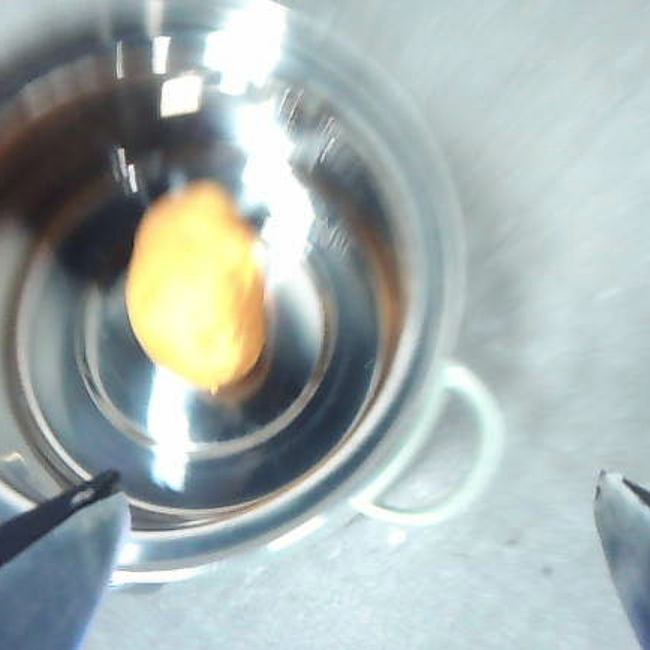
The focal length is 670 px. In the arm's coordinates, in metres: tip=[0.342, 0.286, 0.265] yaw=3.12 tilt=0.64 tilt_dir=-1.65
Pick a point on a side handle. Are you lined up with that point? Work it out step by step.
Side handle: at (460, 451)
Going straight down, the gripper lands at: (344, 514)
Error right in the image: about 0.070 m
Error up in the image: about 0.042 m
Image right, in the arm's axes = (cos(yaw), sin(yaw)) = (cos(3.12), sin(3.12)) = (-1.000, 0.022)
Image up, in the arm's axes = (-sin(yaw), cos(yaw)) = (-0.022, -1.000)
Move = error right * image right + error up * image up = 0.070 * (-1.000, 0.022) + 0.042 * (-0.022, -1.000) = (-0.071, -0.040) m
Target = tip + move = (0.342, 0.286) + (-0.071, -0.040) = (0.271, 0.246) m
Length of the move = sqrt((-0.071)^2 + (-0.040)^2) = 0.081 m
Lined up (within 0.02 m)? 0.081 >= 0.02, so no
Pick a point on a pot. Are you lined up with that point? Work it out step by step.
Pot: at (430, 225)
Going straight down, the gripper lands at: (344, 514)
Error right in the image: about 0.033 m
Error up in the image: about 0.118 m
Image right, in the arm's axes = (cos(yaw), sin(yaw)) = (cos(3.12), sin(3.12)) = (-1.000, 0.022)
Image up, in the arm's axes = (-sin(yaw), cos(yaw)) = (-0.022, -1.000)
Move = error right * image right + error up * image up = 0.033 * (-1.000, 0.022) + 0.118 * (-0.022, -1.000) = (-0.036, -0.117) m
Target = tip + move = (0.342, 0.286) + (-0.036, -0.117) = (0.306, 0.169) m
Length of the move = sqrt((-0.036)^2 + (-0.117)^2) = 0.122 m
Lined up (within 0.02 m)? 0.122 >= 0.02, so no
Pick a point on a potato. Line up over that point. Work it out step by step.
Potato: at (198, 286)
Going straight down, the gripper lands at: (344, 514)
Error right in the image: about -0.066 m
Error up in the image: about 0.098 m
Image right, in the arm's axes = (cos(yaw), sin(yaw)) = (cos(3.12), sin(3.12)) = (-1.000, 0.022)
Image up, in the arm's axes = (-sin(yaw), cos(yaw)) = (-0.022, -1.000)
Move = error right * image right + error up * image up = -0.066 * (-1.000, 0.022) + 0.098 * (-0.022, -1.000) = (0.064, -0.099) m
Target = tip + move = (0.342, 0.286) + (0.064, -0.099) = (0.406, 0.187) m
Length of the move = sqrt(0.064^2 + (-0.099)^2) = 0.118 m
Lined up before moving (within 0.02 m)? 0.118 >= 0.02, so no
